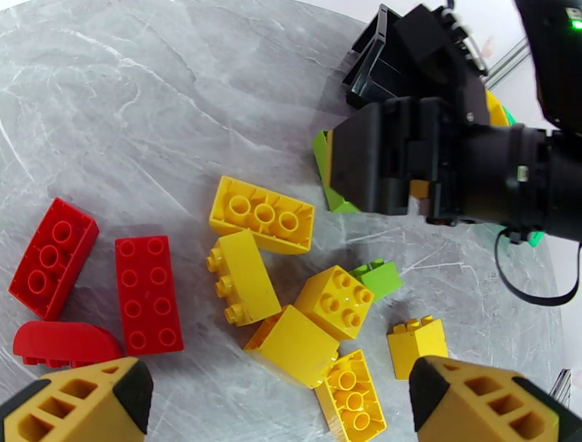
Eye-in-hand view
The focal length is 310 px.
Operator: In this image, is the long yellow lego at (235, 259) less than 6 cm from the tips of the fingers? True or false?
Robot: False.
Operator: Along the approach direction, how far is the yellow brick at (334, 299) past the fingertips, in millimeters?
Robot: 67 mm.
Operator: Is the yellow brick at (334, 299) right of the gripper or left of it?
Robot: Right.
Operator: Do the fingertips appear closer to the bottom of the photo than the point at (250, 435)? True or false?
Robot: False.
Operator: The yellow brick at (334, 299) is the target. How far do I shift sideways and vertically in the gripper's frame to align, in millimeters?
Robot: Right by 26 mm, down by 24 mm.
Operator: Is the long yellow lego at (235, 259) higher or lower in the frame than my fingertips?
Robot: Higher.
